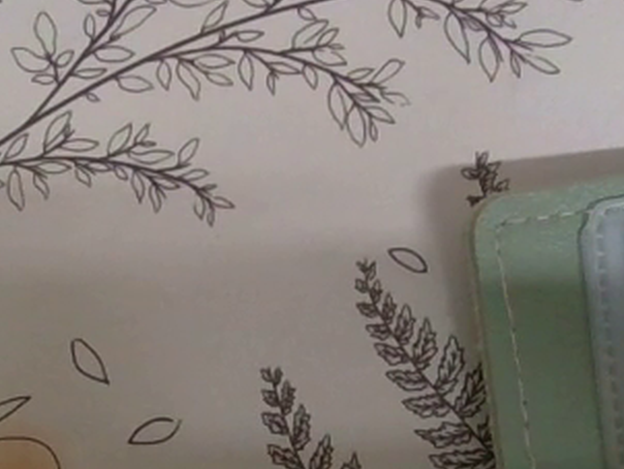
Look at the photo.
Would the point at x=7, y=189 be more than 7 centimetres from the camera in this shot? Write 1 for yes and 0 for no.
1
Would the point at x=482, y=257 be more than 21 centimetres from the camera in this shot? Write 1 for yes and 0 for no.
0
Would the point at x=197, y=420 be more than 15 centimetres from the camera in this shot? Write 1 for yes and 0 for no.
0
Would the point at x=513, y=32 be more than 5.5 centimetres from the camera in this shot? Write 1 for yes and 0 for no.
1
